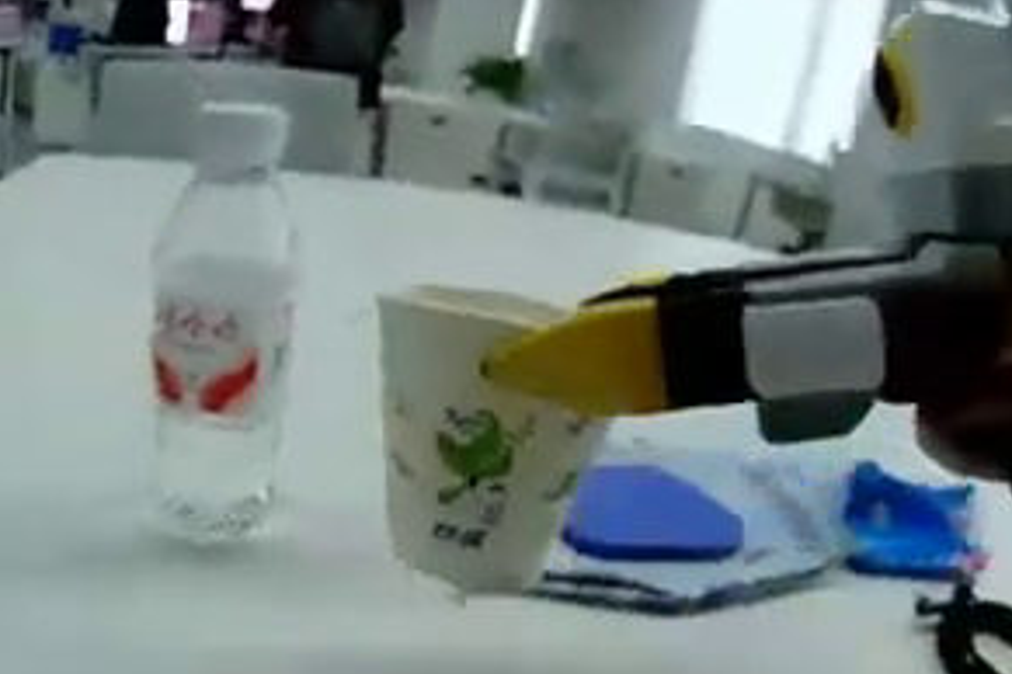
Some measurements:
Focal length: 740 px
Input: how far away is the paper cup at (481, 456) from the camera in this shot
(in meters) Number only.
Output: 0.203
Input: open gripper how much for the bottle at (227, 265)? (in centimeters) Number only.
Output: 5.1
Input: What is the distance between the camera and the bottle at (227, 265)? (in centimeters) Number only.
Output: 25.0
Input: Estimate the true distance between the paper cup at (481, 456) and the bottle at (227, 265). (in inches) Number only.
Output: 4.6
